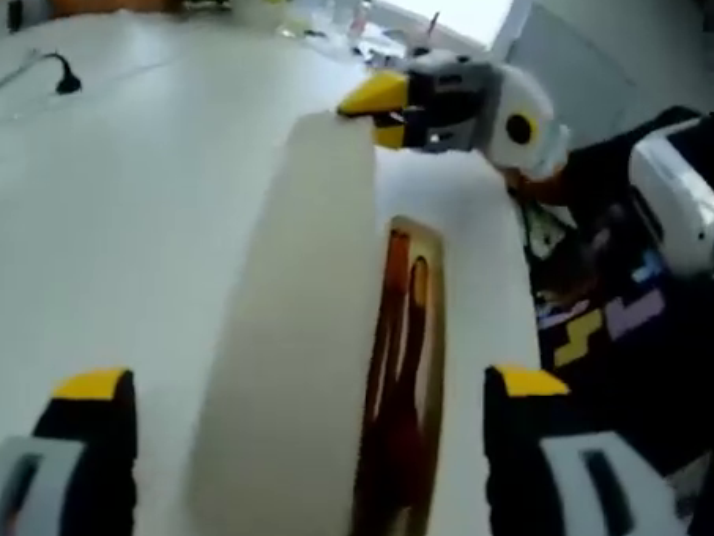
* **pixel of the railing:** Railing not found.
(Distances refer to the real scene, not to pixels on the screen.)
* **Euclidean the spot at pixel column 134, row 201–the spot at pixel column 390, row 24:** 239.1 centimetres.
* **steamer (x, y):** No steamer in this image.
* **measured depth of the white table at column 33, row 216:** 15.2 centimetres.
